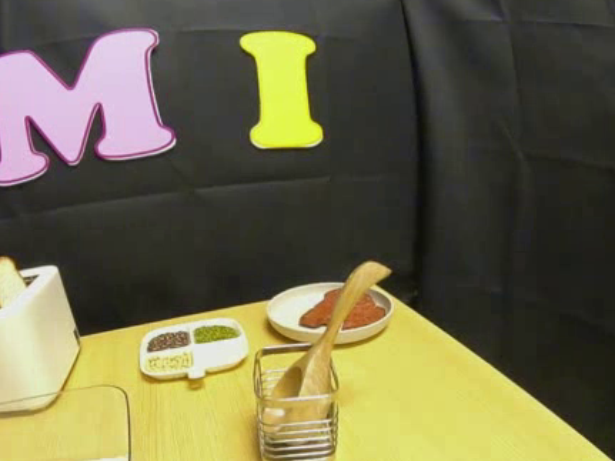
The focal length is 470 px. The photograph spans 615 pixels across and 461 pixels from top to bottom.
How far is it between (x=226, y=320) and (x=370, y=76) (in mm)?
770

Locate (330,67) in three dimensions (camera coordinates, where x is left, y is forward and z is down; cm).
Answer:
(-7.0, 103.4, -44.7)

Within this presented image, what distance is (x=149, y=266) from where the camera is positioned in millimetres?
872

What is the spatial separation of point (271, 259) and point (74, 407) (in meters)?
0.659

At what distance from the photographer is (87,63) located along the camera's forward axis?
769mm

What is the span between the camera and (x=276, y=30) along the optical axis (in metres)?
0.960

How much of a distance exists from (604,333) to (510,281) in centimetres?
27.1

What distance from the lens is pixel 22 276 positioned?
2.002 ft

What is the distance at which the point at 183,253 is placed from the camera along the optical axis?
904mm

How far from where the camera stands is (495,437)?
421mm

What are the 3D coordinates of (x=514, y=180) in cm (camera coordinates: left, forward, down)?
(-48.5, 99.6, -15.9)

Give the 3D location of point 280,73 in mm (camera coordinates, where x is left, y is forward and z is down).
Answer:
(43, 974, -405)

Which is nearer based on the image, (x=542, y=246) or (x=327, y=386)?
(x=327, y=386)

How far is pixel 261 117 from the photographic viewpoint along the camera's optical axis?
37.85 inches

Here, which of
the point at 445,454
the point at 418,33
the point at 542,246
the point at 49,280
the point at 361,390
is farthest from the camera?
the point at 418,33

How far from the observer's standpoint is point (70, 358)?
0.616 metres

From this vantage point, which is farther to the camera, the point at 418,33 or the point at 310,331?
the point at 418,33

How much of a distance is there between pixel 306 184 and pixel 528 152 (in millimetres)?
530

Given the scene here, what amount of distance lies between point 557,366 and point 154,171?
993mm

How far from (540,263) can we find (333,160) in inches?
21.18

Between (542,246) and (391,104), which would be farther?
(391,104)

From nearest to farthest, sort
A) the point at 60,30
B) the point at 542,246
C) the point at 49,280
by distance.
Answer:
the point at 49,280
the point at 60,30
the point at 542,246

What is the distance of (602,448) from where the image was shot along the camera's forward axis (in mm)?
774
